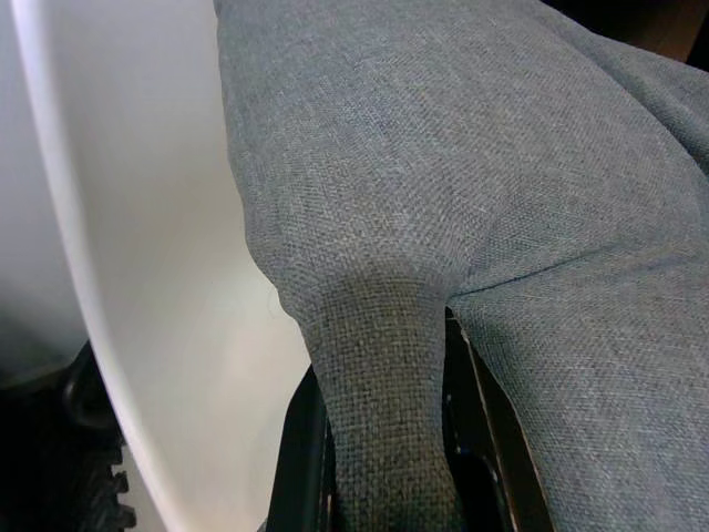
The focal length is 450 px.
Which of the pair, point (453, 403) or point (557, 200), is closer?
point (453, 403)

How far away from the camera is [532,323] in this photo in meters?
0.10

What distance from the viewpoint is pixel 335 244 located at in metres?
0.08

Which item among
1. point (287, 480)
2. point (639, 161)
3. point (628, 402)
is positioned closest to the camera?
point (287, 480)

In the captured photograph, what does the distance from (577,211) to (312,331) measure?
7.7cm

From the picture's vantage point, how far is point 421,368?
0.223ft

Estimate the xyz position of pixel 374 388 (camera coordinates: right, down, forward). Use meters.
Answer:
(0.002, 0.018, 0.066)

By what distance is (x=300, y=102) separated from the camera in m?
0.11

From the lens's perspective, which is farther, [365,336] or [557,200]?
[557,200]

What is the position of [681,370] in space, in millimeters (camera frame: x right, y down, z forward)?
(69, 23, 96)

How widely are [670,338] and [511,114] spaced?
0.06 meters

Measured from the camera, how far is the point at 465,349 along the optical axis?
0.250 feet

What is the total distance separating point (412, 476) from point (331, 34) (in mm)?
110

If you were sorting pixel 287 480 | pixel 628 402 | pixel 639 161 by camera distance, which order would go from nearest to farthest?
pixel 287 480, pixel 628 402, pixel 639 161

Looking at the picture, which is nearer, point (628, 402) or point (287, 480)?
point (287, 480)

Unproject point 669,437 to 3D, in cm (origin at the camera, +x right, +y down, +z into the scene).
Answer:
(6.0, 3.3, 8.6)

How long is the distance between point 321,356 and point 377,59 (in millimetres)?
78

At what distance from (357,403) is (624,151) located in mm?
108

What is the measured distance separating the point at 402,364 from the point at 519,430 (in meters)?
0.02

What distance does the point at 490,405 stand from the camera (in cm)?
6.9

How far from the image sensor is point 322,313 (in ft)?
0.23

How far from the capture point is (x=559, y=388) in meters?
0.09

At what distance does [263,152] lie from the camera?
0.339 feet
